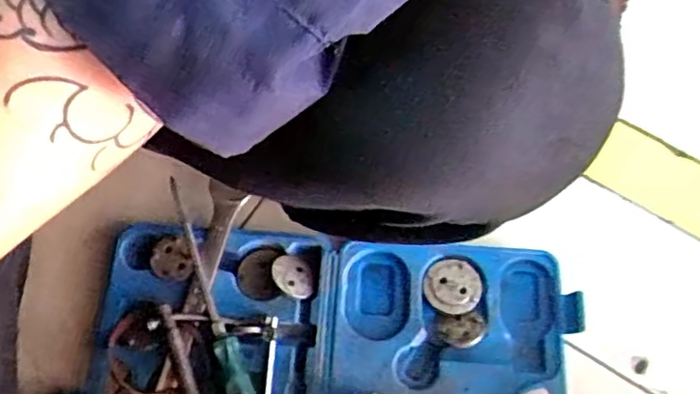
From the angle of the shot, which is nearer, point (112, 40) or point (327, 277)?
point (112, 40)

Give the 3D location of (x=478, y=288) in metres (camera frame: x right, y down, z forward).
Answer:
(0.110, 0.079, 0.556)

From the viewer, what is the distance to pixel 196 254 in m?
0.559

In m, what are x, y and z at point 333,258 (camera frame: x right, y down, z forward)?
(-0.015, 0.054, 0.565)

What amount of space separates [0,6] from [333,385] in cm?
41.2

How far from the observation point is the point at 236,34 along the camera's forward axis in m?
0.168

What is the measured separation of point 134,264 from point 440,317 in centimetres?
27.1

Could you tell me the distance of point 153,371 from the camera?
0.532 m

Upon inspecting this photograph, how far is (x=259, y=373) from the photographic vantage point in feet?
1.699

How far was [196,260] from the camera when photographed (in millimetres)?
558

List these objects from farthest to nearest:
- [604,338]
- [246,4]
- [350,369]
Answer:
[604,338] → [350,369] → [246,4]

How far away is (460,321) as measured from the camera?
544 mm

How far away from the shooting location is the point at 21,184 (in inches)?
7.93

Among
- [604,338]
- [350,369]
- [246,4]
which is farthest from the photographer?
[604,338]

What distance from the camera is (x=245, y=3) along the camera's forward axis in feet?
0.552

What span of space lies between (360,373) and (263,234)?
0.497 ft

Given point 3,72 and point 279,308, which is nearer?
point 3,72

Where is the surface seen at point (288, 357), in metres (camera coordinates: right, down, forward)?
(-0.051, 0.135, 0.541)

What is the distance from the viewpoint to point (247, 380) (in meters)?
0.509

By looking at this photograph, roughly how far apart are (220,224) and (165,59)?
409 millimetres

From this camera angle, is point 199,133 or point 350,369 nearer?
point 199,133

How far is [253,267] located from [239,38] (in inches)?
16.47

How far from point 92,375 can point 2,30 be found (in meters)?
0.418
